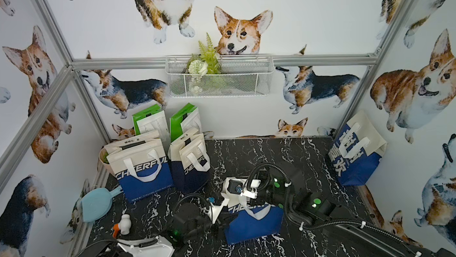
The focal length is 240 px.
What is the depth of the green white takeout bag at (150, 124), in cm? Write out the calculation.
Real span ≈ 12.9 cm
Edges: (134, 129), (166, 120)
Span in the image = sqrt((166 - 134)^2 + (129 - 120)^2) = 33 px
Depth = focal length * real span / span in the image = 240 * 12.9 / 33 = 93.8 cm
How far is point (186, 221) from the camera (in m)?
0.651
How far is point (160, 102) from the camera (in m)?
1.106
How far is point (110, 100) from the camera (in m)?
1.090
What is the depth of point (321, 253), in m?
0.875
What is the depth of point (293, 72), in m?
1.010
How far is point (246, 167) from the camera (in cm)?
112.5
